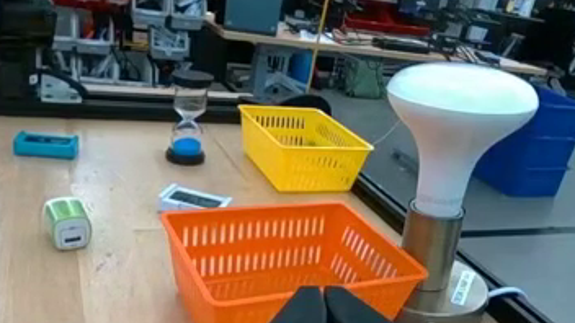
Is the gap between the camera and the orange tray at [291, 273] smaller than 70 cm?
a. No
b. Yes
b.
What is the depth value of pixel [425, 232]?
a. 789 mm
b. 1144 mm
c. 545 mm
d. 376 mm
d.
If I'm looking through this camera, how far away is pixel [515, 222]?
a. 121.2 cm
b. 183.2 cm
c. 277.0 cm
c.
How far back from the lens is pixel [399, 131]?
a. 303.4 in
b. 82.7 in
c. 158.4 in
c.
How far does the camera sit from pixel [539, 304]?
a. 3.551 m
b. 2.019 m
b.
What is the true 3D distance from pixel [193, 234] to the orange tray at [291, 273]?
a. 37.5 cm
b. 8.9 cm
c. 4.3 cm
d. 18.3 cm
b.
